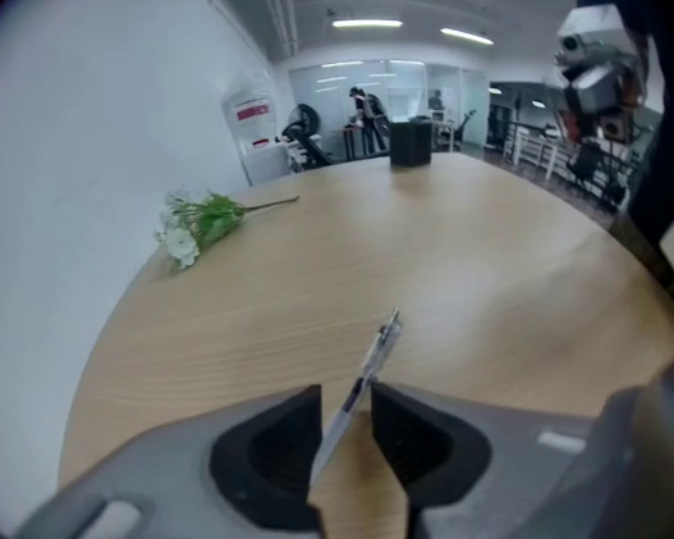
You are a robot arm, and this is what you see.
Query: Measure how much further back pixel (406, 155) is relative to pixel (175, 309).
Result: 26.0 cm
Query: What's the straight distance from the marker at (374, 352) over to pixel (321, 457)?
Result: 8.2 cm
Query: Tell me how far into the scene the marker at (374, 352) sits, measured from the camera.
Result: 13.5 cm
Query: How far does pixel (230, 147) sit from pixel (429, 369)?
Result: 137.2 cm
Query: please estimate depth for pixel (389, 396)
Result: 7.5 cm
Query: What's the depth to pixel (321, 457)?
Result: 8.9 cm
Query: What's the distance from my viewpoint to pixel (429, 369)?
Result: 11.7 cm
